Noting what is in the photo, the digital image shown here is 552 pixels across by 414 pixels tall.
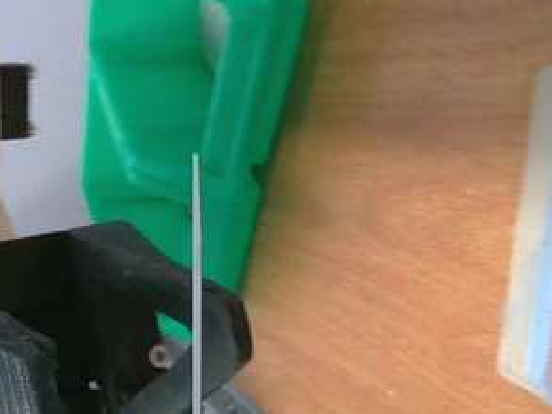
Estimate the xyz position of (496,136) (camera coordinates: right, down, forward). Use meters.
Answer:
(0.075, -0.024, 0.266)

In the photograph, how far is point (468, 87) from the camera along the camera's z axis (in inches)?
10.89

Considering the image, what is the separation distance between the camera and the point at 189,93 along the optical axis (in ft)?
1.559

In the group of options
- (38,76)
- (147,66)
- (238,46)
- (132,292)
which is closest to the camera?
(132,292)

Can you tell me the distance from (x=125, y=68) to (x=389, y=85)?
0.726 ft

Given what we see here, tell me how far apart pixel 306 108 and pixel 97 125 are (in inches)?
8.15

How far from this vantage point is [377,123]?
0.332 metres

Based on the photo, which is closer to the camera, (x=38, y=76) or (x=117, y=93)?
(x=117, y=93)

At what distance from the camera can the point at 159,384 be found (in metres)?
0.186

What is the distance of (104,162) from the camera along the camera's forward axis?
55.9cm

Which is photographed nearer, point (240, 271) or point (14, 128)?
point (14, 128)

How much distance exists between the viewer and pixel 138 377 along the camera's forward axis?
20.2 cm

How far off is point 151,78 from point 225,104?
12.1 centimetres

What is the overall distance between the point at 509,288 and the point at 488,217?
2.6 cm

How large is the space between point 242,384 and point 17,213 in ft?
1.031

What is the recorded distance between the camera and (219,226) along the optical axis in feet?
1.387

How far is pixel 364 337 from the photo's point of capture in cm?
35.3

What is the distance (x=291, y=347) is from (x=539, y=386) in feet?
0.665

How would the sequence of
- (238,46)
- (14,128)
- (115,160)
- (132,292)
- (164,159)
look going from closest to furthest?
(132,292), (14,128), (238,46), (164,159), (115,160)

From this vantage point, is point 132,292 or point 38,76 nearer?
point 132,292

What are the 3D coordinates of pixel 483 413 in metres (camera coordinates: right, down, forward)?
(0.076, 0.077, 0.280)

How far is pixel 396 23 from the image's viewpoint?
0.314 meters

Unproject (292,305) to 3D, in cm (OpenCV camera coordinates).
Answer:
(0.9, 5.6, 42.4)
